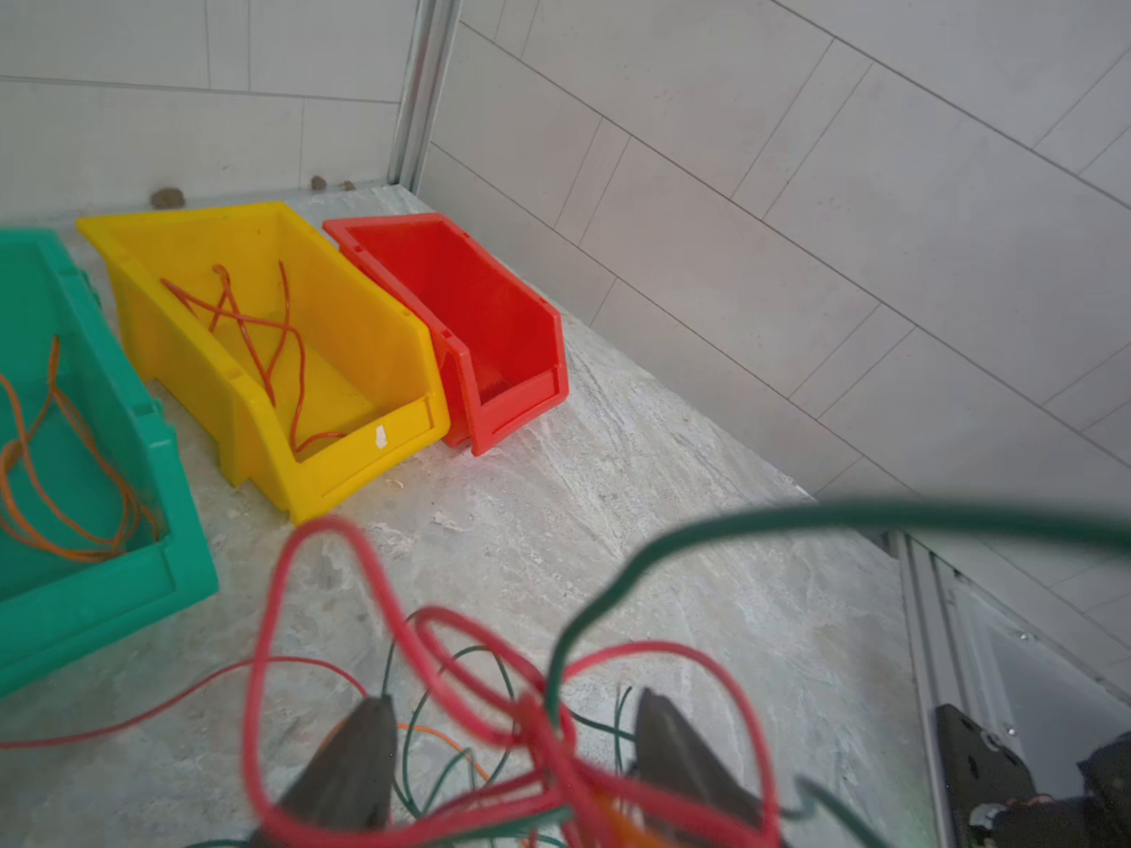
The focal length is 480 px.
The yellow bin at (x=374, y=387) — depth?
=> 13.0in
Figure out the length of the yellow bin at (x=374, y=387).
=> 7.1in
